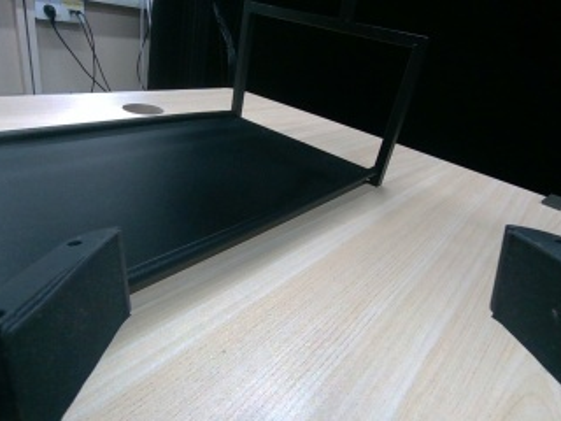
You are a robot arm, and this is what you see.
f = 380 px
Please tell me the depth of the spot at <135, 62> as seen from the camera.
A: 37 inches
B: 68 inches
Answer: B
Next, the distance between the spot at <58, 35> and the spot at <198, 92>.
A: 16 inches
B: 79 inches
C: 27 inches
D: 46 inches
Answer: D
What's the 3D distance the spot at <363, 300> to the spot at <11, 32>?
A: 111 inches
B: 64 inches
Answer: B
Which lies at a shorter distance from the camera: the spot at <58, 35> or the spot at <363, 300>?
A: the spot at <363, 300>
B: the spot at <58, 35>
Answer: A
in the picture how much farther away the spot at <11, 32> is than the spot at <369, 334>
A: 44 inches
B: 29 inches
Answer: A
